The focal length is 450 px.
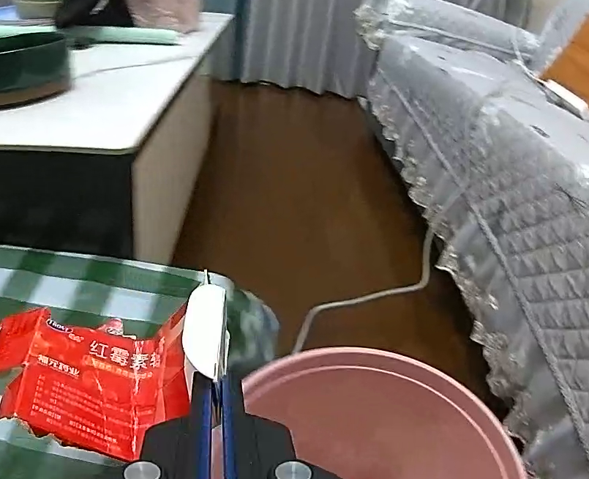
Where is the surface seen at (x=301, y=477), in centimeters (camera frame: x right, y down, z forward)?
(0.3, 4.3, 7.3)

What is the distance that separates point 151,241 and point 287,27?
1.838 meters

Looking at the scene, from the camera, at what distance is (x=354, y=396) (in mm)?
366

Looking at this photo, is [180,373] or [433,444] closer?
[180,373]

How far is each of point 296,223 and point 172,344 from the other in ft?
3.045

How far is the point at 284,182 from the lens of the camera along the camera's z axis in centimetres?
125.6

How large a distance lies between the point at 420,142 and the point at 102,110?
87.8cm

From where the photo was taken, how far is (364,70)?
207.5cm

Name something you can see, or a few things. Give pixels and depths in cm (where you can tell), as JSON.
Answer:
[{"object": "pink bin", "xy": [383, 442], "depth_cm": 38.0}, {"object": "white cable", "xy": [388, 293]}, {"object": "flattened red carton", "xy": [83, 382], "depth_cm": 14.4}]

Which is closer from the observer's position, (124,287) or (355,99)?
(124,287)

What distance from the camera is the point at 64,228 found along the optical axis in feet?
1.081

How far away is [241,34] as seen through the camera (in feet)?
6.366

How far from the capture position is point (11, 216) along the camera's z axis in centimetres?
31.9

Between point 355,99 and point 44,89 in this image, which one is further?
point 355,99

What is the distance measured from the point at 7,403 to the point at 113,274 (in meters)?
0.209

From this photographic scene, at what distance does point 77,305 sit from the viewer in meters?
0.293

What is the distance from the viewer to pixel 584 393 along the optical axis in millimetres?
438

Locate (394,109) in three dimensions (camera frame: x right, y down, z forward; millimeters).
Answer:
(311, -391, 1301)
